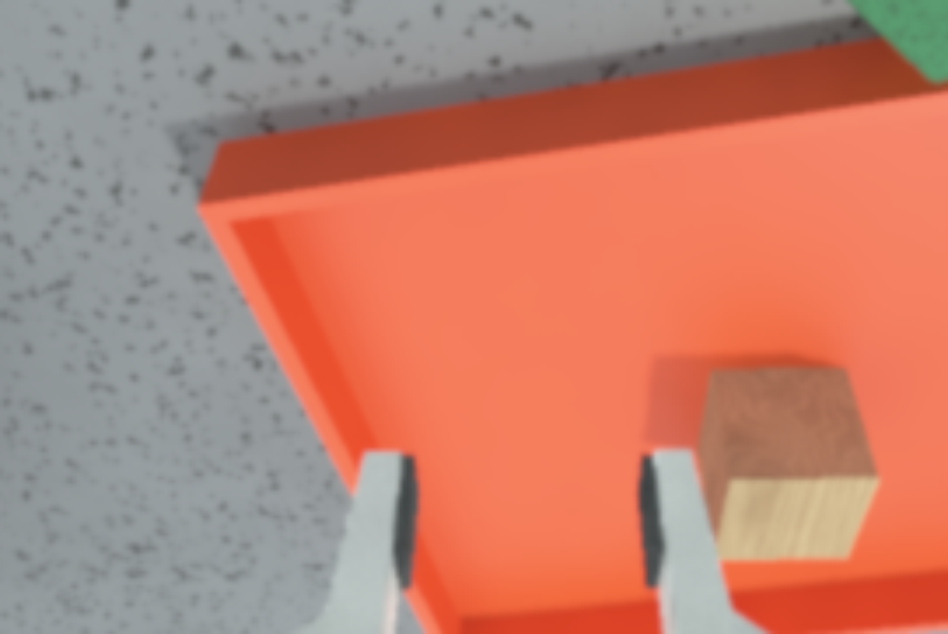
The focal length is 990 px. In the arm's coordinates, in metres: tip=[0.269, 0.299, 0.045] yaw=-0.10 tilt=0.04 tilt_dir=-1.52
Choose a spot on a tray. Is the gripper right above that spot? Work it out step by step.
Tray: pixel (757, 257)
Going straight down, the gripper lands at: (523, 40)
Error right in the picture ≈ 0.061 m
Error up in the picture ≈ -0.060 m
Picture right, in the arm's axes = (cos(yaw), sin(yaw)) = (cos(-0.10), sin(-0.10)) = (0.995, -0.100)
Picture up, in the arm's axes = (-sin(yaw), cos(yaw)) = (0.100, 0.995)
Move = error right × picture right + error up × picture up = 0.061 × (0.995, -0.100) + (-0.060) × (0.100, 0.995) = (0.055, -0.066) m
Target = tip + move = (0.269, 0.299) + (0.055, -0.066) = (0.324, 0.233) m
Distance to move = √(0.055² + (-0.066)²) = 0.086 m
Lined up (within 0.02 m)? 0.086 ≥ 0.02, so no
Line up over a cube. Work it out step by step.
Cube: pixel (785, 464)
Going straight down, the gripper lands at: (523, 40)
Error right in the picture ≈ 0.071 m
Error up in the picture ≈ -0.104 m
Picture right, in the arm's axes = (cos(yaw), sin(yaw)) = (cos(-0.10), sin(-0.10)) = (0.995, -0.100)
Picture up, in the arm's axes = (-sin(yaw), cos(yaw)) = (0.100, 0.995)
Move = error right × picture right + error up × picture up = 0.071 × (0.995, -0.100) + (-0.104) × (0.100, 0.995) = (0.060, -0.111) m
Target = tip + move = (0.269, 0.299) + (0.060, -0.111) = (0.329, 0.188) m
Distance to move = √(0.060² + (-0.111)²) = 0.126 m
Lined up before moving (within 0.02 m)? 0.126 ≥ 0.02, so no
